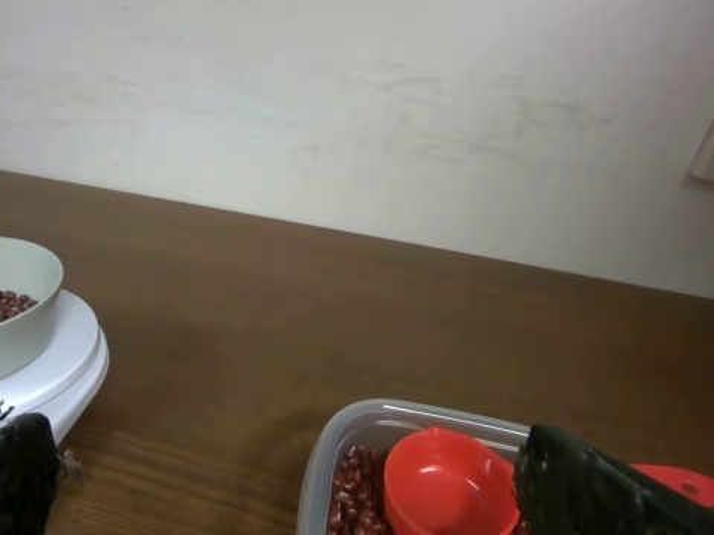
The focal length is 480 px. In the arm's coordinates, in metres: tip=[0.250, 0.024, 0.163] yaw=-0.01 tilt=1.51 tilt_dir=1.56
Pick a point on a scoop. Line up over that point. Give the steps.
Scoop: pixel (448, 476)
Spot straight below the gripper: below the image
Error right in the image: about 0.088 m
Error up in the image: about 0.092 m
Image right, in the arm's axes = (cos(yaw), sin(yaw)) = (cos(-0.01), sin(-0.01)) = (1.000, -0.010)
Image up, in the arm's axes = (-sin(yaw), cos(yaw)) = (0.010, 1.000)
Move = error right * image right + error up * image up = 0.088 * (1.000, -0.010) + 0.092 * (0.010, 1.000) = (0.089, 0.091) m
New position = tip + move = (0.250, 0.024) + (0.089, 0.091) = (0.339, 0.115) m
Length of the move = sqrt(0.089^2 + 0.091^2) = 0.127 m
Lined up before moving (within 0.02 m)? 0.127 >= 0.02, so no
